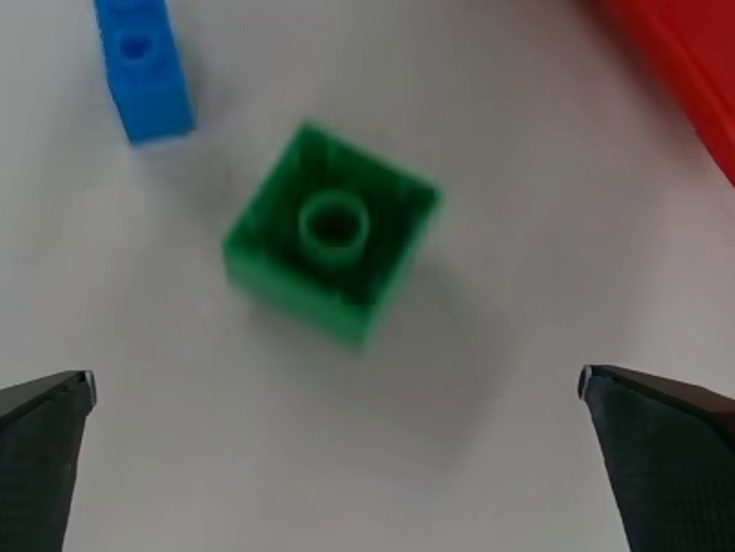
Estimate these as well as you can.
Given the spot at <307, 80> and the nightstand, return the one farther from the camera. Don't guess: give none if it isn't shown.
none
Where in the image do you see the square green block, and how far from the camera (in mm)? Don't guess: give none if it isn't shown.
<331, 233>, 145 millimeters
